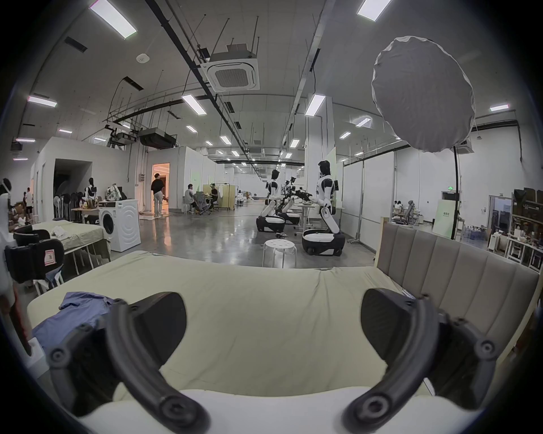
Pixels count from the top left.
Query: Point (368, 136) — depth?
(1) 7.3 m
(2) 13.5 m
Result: 1
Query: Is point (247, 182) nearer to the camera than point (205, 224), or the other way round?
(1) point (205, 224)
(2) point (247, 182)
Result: 1
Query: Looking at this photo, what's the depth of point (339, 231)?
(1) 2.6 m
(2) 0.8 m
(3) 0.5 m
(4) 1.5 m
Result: 1
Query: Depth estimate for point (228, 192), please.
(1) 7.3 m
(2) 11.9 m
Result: 1
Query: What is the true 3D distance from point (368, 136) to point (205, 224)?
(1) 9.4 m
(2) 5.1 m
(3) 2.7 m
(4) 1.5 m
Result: 1
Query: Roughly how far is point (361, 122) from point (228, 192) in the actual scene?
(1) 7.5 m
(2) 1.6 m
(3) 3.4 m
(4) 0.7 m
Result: 1
